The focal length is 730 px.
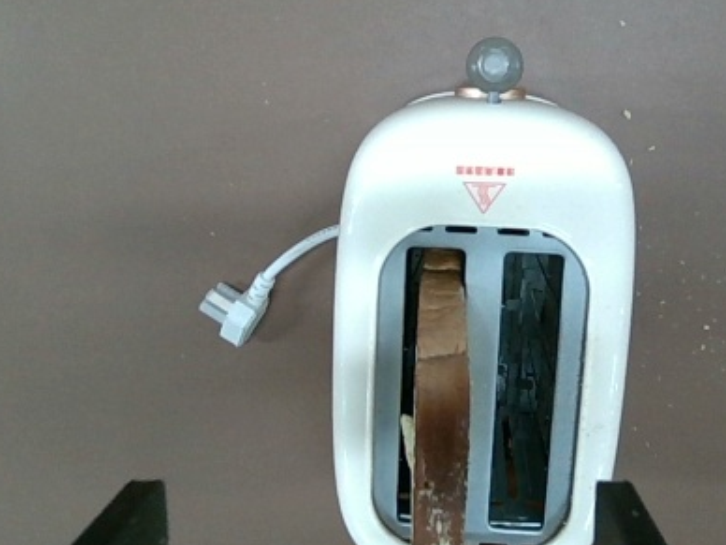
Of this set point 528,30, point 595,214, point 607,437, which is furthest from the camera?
point 528,30

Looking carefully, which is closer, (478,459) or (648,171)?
(478,459)

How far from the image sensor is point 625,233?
0.29 meters

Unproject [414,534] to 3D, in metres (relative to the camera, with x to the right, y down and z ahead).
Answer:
(0.018, 0.091, 0.259)

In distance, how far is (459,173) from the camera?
11.43 inches

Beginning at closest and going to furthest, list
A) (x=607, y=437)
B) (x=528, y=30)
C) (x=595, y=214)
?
(x=595, y=214), (x=607, y=437), (x=528, y=30)

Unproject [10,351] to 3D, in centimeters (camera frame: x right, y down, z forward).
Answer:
(-24.2, 5.3, 52.6)

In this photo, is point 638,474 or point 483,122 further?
point 638,474

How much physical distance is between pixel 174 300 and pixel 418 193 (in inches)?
10.13

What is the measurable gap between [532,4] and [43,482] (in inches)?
18.48

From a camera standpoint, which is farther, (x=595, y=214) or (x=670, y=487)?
(x=670, y=487)

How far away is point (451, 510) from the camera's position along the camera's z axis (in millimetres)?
252

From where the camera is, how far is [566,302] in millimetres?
301

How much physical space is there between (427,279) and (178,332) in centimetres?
25.0

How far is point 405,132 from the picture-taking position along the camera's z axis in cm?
29.6

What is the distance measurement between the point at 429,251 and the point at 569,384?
0.08m

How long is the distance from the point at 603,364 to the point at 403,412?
0.295 ft

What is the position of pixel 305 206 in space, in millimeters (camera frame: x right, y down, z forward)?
(-36, -43, 471)

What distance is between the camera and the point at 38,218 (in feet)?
1.64

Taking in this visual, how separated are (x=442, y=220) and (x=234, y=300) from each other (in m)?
0.22

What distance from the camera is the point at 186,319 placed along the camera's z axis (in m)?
0.50

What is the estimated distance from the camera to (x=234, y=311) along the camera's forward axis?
0.47 meters

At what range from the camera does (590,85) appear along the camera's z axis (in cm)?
42.7
